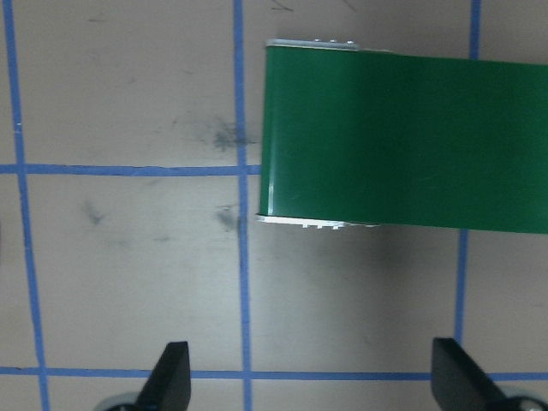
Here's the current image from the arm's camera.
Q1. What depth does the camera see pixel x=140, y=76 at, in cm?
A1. Approximately 41.9 cm

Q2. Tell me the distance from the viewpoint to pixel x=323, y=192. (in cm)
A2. Approximately 36.1 cm

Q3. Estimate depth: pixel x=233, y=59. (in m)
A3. Approximately 0.415 m

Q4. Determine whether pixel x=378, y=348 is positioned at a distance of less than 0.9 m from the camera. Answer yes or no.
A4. Yes

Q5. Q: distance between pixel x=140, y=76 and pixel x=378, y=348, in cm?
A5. Approximately 40.0 cm

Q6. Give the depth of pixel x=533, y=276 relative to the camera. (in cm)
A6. Approximately 44.0 cm

